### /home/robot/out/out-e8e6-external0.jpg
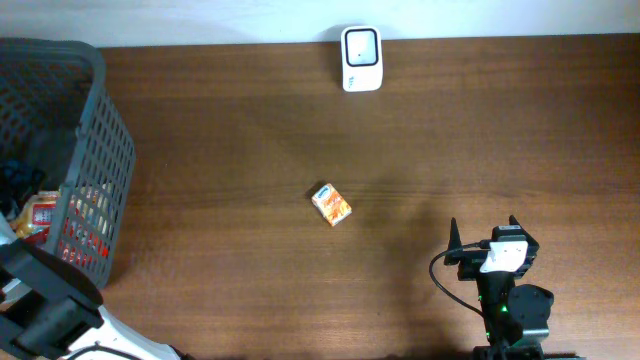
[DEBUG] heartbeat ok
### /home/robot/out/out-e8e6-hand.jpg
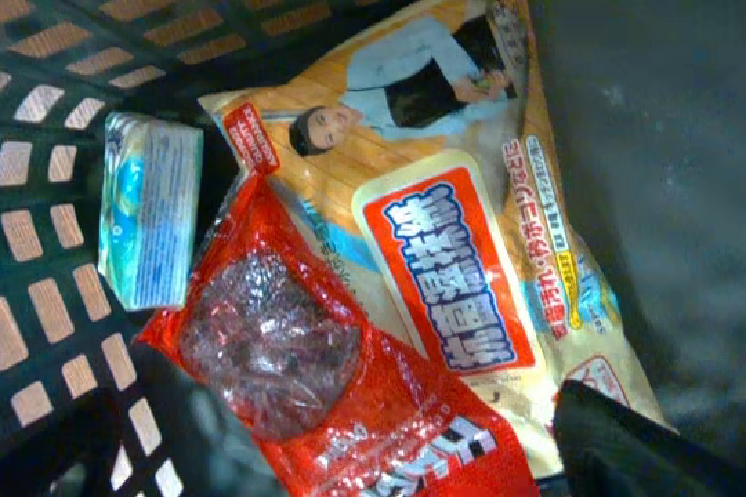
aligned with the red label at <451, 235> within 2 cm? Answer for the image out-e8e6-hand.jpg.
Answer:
No.
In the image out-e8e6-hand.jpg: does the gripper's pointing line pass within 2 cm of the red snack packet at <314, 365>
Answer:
No.
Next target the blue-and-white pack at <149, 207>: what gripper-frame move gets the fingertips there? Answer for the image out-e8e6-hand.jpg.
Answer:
7.2 cm to the left, 1.2 cm up, 8.9 cm forward.
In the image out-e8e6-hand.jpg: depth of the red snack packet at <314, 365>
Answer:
Approx. 17.4 cm.
